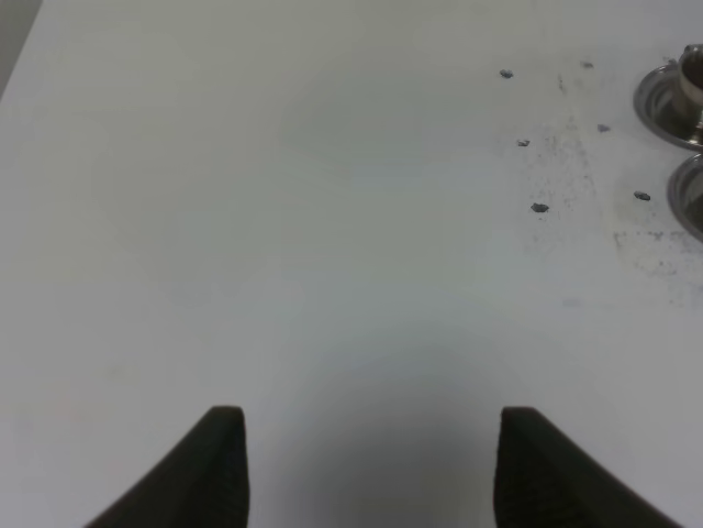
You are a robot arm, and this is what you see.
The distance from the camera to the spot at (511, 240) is 43.7 cm.
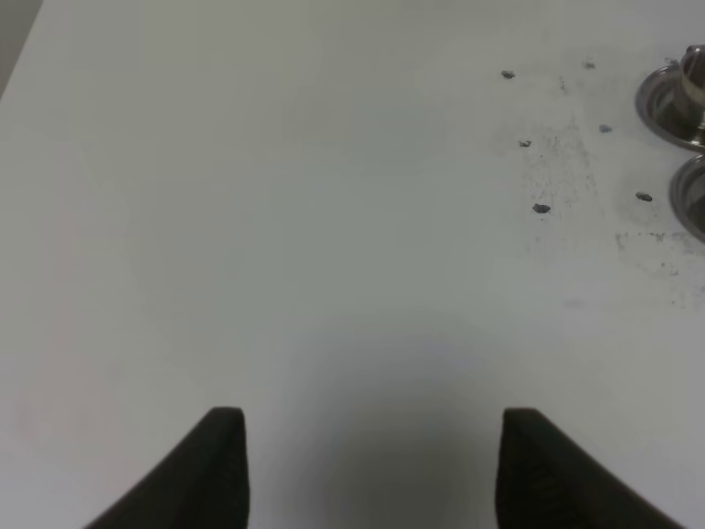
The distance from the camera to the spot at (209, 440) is 10.4 cm.
